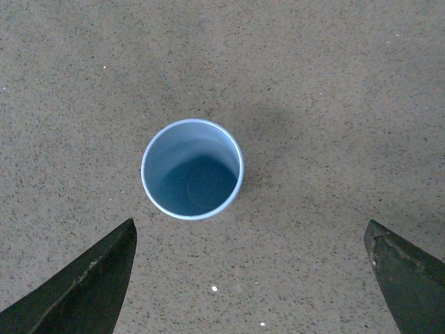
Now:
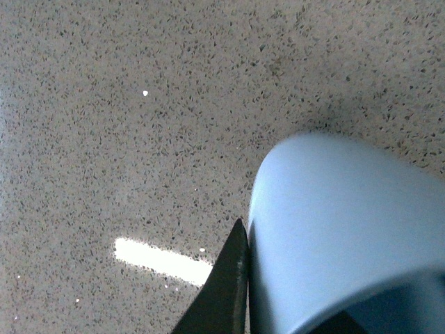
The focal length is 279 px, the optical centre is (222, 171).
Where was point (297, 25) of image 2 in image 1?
[220, 95]
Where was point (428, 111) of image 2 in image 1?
[276, 138]
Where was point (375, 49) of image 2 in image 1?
[254, 109]
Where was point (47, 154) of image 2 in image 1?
[54, 146]
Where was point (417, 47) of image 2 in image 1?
[271, 111]
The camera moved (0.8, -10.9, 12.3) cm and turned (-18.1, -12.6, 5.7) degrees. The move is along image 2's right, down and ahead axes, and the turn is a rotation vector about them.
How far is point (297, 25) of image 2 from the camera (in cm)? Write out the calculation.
Match in image 1: (220, 95)
Lens distortion: small
With the camera's turn undone = (220, 95) rotated by (18.1, 12.6, -5.7) degrees = (273, -18)
Parallax in y = -18 − 25 = -43 px
Pixels from centre = -18 − 171 = -189 px
Depth = (focal length × move down − pixels from centre × move ahead) / parallax = (279 × (-10.9) − (-189) × 12.3) / (-43) = (-3041.1 − (-2324.7)) / (-43) = -716.4 / (-43) = 16.7 cm
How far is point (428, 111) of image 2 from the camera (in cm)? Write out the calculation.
Match in image 1: (276, 138)
Lens distortion: small
With the camera's turn undone = (276, 138) rotated by (18.1, 12.6, -5.7) degrees = (344, 25)
Parallax in y = 25 − 111 = -86 px
Pixels from centre = 25 − 171 = -146 px
Depth = (focal length × move down − pixels from centre × move ahead) / parallax = (279 × (-10.9) − (-146) × 12.3) / (-86) = (-3041.1 − (-1795.8)) / (-86) = -1245.3 / (-86) = 14.5 cm
